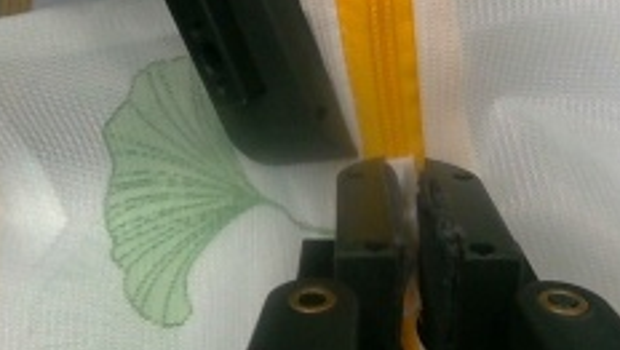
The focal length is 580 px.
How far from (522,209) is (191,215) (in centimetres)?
6.6

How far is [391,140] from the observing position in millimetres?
97

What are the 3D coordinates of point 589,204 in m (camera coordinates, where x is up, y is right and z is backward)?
(-0.006, 0.058, -0.117)

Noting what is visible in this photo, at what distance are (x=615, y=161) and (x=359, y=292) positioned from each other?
72mm

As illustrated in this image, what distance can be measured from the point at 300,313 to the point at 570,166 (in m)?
0.073

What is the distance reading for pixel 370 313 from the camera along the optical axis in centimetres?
7.8

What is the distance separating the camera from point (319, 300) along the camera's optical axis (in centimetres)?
7.3

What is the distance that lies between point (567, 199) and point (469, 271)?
55 millimetres

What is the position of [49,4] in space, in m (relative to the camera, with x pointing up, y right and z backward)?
(0.045, -0.068, -0.156)

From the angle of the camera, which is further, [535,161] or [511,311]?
[535,161]

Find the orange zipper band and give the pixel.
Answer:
[383, 52]

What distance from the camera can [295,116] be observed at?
0.108m

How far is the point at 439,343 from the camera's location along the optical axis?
79 mm

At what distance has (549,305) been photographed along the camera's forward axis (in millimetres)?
68

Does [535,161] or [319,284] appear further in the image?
[535,161]

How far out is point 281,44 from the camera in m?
0.101

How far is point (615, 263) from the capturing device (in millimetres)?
116
